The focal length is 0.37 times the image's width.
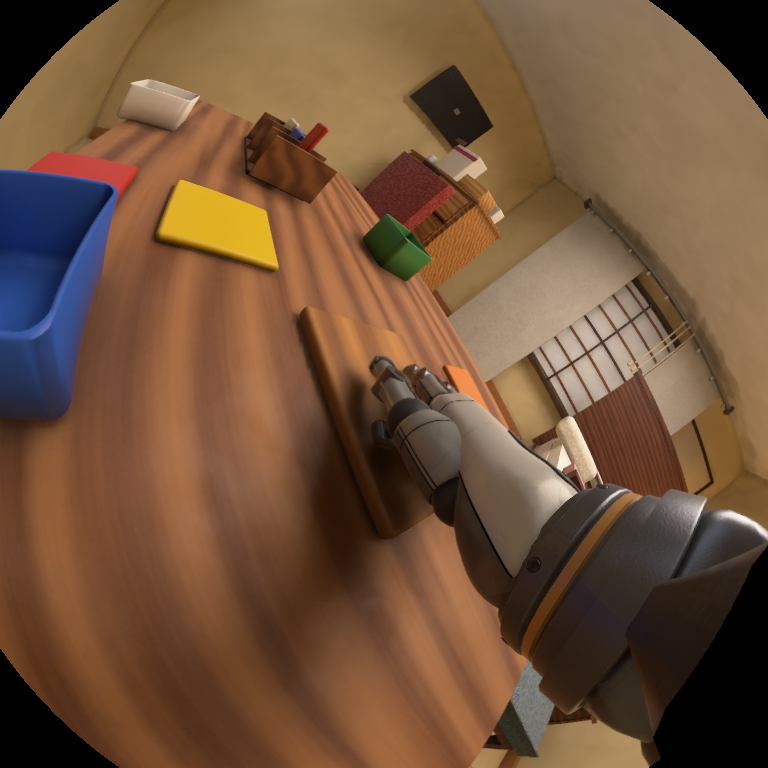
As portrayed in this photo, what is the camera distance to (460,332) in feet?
12.52

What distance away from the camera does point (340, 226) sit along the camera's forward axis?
1.245 feet

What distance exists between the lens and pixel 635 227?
206.3cm

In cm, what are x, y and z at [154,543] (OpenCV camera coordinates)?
(-8.0, 5.5, 6.3)

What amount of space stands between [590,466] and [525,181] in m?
3.97

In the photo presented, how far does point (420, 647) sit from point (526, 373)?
3898mm

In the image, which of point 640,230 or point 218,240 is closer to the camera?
point 218,240

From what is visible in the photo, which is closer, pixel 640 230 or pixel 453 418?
pixel 453 418

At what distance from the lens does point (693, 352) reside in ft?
5.95

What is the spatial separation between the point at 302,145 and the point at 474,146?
3538mm

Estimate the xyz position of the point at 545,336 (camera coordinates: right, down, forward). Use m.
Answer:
(2.013, -0.592, 3.075)

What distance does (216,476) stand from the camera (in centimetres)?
9.6

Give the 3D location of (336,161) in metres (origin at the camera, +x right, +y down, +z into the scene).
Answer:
(-0.480, -2.249, 2.192)

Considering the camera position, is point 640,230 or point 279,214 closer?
point 279,214

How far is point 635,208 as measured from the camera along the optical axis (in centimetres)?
180.2

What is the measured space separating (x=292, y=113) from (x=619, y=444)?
4384 mm

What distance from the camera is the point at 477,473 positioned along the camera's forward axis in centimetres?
8.3

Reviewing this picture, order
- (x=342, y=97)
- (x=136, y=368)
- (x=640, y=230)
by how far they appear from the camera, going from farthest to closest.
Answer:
(x=640, y=230), (x=342, y=97), (x=136, y=368)

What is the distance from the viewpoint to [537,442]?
104.55 inches

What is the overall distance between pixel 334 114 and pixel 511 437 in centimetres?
299.5

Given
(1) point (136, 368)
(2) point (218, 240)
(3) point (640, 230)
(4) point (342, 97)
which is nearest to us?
(1) point (136, 368)

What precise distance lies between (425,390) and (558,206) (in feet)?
15.64

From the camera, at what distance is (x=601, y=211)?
2.60 meters
